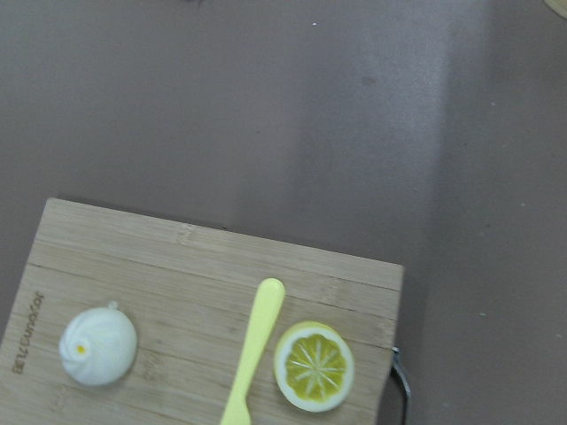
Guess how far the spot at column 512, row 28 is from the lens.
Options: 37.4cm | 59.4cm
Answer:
37.4cm
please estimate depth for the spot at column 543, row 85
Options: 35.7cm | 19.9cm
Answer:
35.7cm
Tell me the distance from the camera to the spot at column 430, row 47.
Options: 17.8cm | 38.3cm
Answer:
38.3cm
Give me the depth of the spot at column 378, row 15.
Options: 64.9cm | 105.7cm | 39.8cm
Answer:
39.8cm
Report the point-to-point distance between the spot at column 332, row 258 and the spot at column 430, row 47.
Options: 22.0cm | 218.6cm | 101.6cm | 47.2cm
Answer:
22.0cm
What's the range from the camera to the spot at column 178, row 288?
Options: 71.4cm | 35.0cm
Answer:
35.0cm
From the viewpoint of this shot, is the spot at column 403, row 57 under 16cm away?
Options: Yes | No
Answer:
No
